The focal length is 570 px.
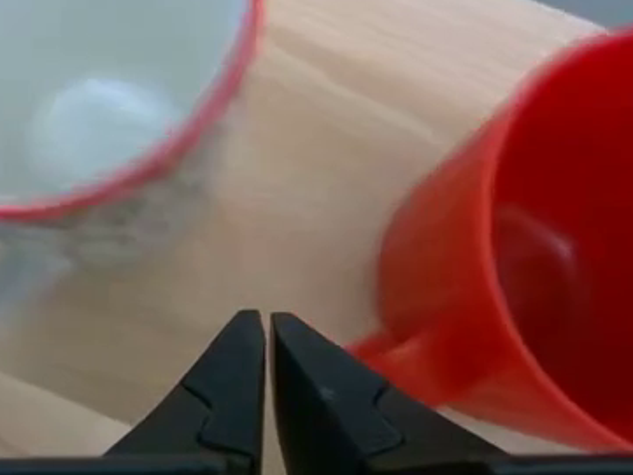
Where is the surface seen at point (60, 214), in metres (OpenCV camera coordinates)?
(-0.041, -0.004, 0.087)

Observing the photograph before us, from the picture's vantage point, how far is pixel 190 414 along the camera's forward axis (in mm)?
65

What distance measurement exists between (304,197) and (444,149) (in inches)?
2.10

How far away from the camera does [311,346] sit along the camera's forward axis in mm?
89

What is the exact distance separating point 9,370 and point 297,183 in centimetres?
11.6

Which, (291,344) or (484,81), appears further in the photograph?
(484,81)

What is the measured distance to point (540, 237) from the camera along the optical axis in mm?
201

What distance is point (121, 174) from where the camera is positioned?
86mm

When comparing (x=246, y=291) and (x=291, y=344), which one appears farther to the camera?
(x=246, y=291)

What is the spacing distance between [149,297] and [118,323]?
14mm

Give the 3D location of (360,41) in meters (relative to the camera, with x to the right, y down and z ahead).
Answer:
(0.015, -0.073, 0.216)

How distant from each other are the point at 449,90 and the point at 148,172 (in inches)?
6.07

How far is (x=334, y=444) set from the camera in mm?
69

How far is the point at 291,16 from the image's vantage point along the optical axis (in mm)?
214

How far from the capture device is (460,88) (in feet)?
0.717

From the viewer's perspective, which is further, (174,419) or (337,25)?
(337,25)

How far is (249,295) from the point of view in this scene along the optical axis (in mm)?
190

